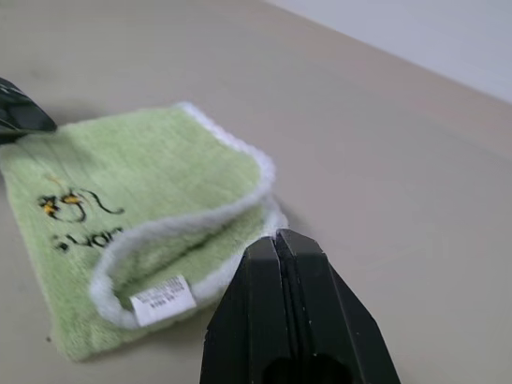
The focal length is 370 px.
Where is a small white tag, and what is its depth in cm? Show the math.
Location: (162, 301)
Edge pixels: (135, 313), (190, 290)
Apparent size = sqrt((190 - 135)^2 + (313 - 290)^2) = 60 px
Actual size ≈ 2.5 cm
Distance from the camera = focal length * actual size / apparent size = 370 * 2.5 / 60 = 15.4 cm
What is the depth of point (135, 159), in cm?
23.3
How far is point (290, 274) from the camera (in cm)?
7.4
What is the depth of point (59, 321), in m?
0.154
